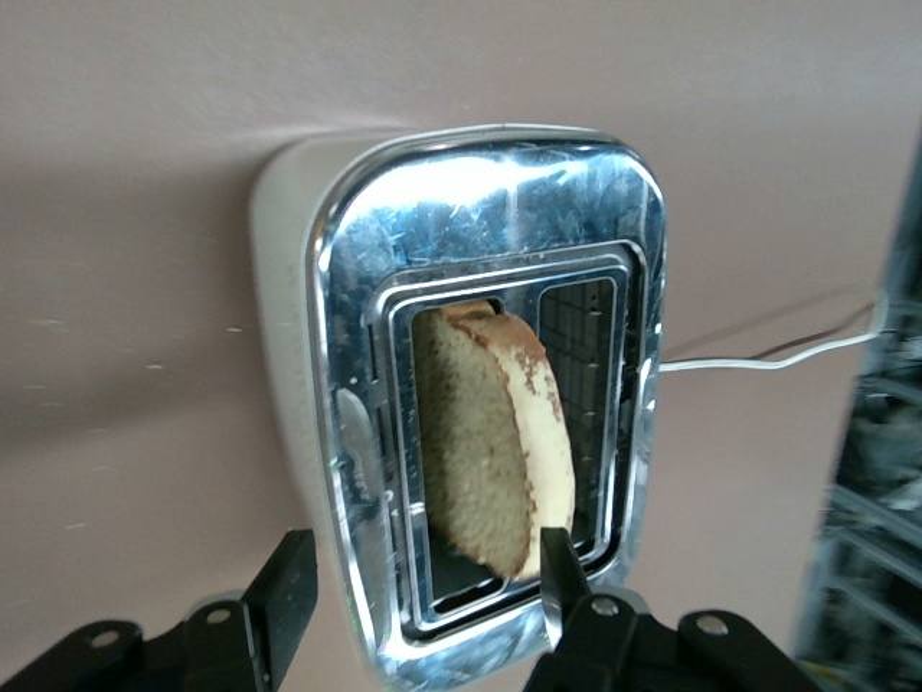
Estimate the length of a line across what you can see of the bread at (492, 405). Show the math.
True size ≈ 10.4 cm
Edges: (483, 301), (507, 577)
Size in the image = √((507 − 483)² + (577 − 301)²) = 277 px
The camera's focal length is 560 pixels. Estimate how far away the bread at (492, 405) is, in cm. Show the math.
Depth = focal length × true size / size in the image = 560 × 10.4 / 277 = 21.0 cm
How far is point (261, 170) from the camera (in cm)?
31.9
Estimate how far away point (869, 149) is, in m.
0.546
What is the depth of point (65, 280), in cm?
29.4
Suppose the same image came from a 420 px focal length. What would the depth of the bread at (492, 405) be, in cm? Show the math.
Depth = focal length × true size / size in the image = 420 × 10.4 / 277 = 15.8 cm
